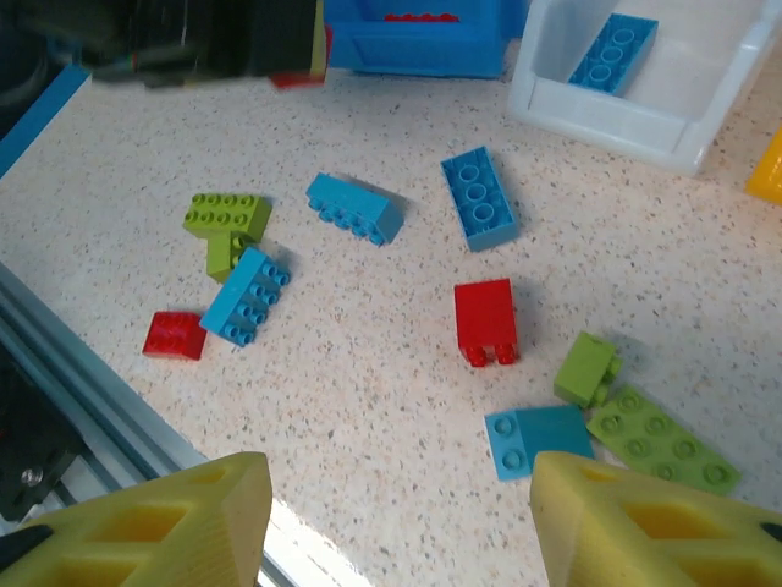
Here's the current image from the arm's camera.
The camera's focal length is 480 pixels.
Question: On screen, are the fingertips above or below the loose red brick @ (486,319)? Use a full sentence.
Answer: In the photo, the fingertips are below the loose red brick @ (486,319).

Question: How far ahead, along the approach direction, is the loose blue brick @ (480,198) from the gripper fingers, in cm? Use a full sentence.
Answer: Counting only the direction the gripper points, the loose blue brick @ (480,198) is ahead of the jaw tips by 23.0 cm.

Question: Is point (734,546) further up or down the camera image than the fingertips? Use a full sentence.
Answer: Point (734,546) is further down in the camera image.

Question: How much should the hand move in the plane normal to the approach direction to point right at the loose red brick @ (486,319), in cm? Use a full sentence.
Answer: To line the gripper up with the loose red brick @ (486,319) in its own frame, it should move 4.9 cm to the right and 5.4 cm down.

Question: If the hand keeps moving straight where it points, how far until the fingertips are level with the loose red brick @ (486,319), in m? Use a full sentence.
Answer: In the gripper's forward direction, the gap from the tips to the loose red brick @ (486,319) measures 0.162 m.

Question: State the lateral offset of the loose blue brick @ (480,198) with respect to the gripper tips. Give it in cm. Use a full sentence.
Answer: For the fingers to line up with the loose blue brick @ (480,198), the hand should shift 5.3 cm to the right.

